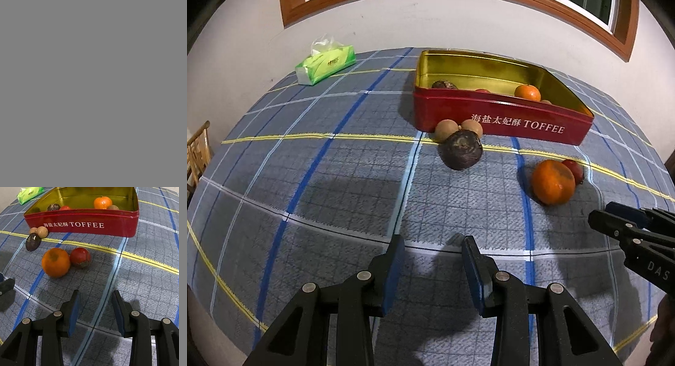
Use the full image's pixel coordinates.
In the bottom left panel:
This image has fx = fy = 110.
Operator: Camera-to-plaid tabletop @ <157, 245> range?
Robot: 164 mm
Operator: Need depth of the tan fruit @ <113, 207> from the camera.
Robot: 195 mm
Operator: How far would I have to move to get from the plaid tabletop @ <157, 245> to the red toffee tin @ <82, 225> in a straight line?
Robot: 135 mm
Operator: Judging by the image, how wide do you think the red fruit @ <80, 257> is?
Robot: 29 mm
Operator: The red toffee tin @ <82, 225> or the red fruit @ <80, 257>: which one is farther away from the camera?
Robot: The red toffee tin
